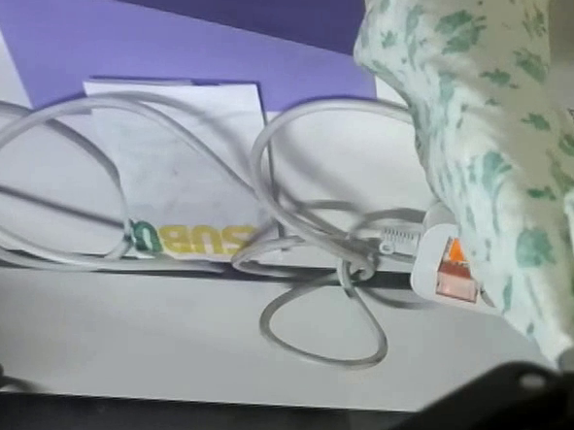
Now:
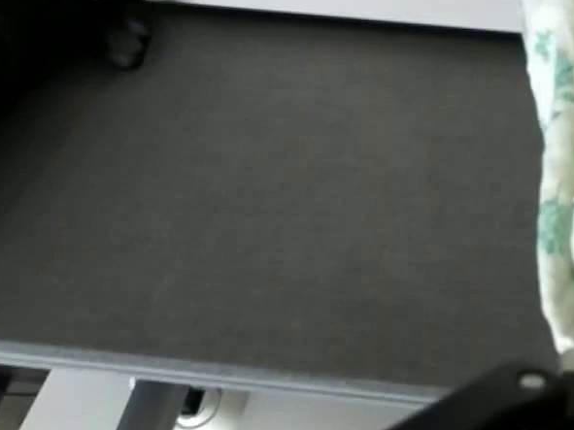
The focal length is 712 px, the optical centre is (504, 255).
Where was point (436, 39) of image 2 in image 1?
[317, 418]
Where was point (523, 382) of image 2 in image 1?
on the gripper
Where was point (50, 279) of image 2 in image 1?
out of view
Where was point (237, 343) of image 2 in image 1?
out of view
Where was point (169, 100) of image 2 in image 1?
out of view
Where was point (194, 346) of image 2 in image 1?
out of view
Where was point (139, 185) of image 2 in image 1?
out of view
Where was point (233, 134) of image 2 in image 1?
out of view
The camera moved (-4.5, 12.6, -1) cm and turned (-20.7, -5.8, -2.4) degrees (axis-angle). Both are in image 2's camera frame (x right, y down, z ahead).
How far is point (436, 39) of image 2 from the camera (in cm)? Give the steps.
In image 1: (317, 418)
Lens distortion: small
With the camera's turn undone = (317, 418) rotated by (20.7, 5.8, 2.4) degrees = (394, 150)
Shift in y = 150 − 39 = 111 px
Pixels from centre = 150 − 255 = -105 px
Depth = (focal length × move down − pixels from centre × move ahead) / shift = (712 × 12.6 − (-105) × (-1)) / 111 = (8971.2 − 105) / 111 = 8866.2 / 111 = 79.9 cm
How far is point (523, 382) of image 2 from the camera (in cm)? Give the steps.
In image 1: it moves with the camera, so can't triangulate
Depth ≈ 11.9 cm
